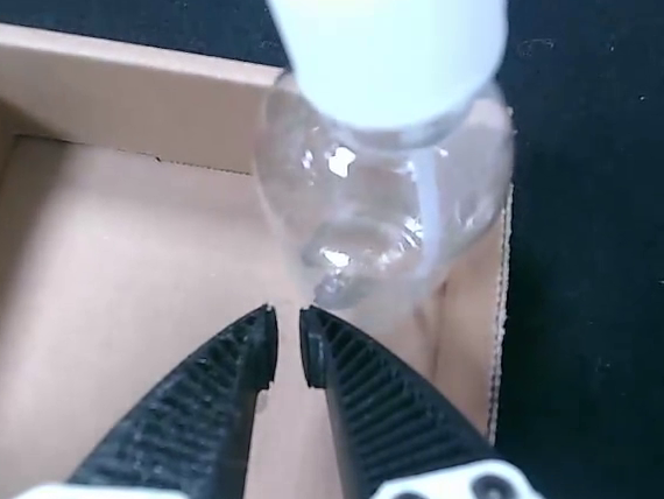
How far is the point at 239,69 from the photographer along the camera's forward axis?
13.8 centimetres

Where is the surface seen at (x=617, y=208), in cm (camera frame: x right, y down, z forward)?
(8.9, -1.3, 16.6)

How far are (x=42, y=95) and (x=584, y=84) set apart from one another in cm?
17.4

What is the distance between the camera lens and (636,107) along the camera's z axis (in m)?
0.176

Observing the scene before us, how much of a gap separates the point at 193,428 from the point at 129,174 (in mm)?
117

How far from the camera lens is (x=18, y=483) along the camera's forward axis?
0.155m

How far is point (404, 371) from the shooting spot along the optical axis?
0.351 ft

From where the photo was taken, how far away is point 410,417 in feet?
0.312

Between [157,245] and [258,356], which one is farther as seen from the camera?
[157,245]

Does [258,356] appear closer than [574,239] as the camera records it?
Yes

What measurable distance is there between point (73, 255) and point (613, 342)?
0.171 metres

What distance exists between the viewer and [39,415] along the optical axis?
16.1 centimetres

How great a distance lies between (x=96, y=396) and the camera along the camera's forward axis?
16.2 centimetres

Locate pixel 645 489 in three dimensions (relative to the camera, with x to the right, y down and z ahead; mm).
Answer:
(87, 67, 147)

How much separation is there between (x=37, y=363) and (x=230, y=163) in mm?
87

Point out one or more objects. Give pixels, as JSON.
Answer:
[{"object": "capped bottle", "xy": [383, 213]}, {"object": "cardboard box", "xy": [128, 97]}]

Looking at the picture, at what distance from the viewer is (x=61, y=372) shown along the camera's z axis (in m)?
0.164
